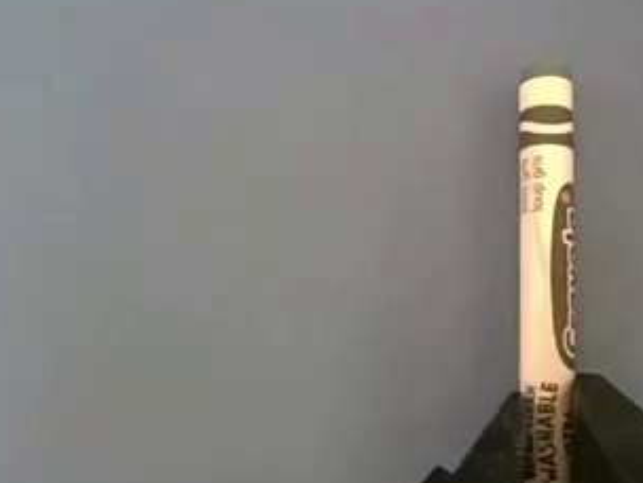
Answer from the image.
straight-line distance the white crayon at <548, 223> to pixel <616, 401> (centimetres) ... 2.7
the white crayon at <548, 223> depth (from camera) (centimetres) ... 9.7
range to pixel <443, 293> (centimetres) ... 10.8
